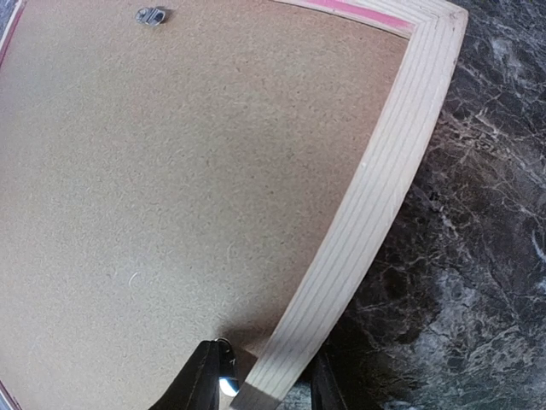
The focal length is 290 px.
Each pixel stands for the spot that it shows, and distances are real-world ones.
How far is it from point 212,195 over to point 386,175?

0.057 metres.

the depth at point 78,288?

0.119 metres.

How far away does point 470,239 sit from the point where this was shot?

0.078 metres.

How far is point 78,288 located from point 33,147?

0.085 metres.

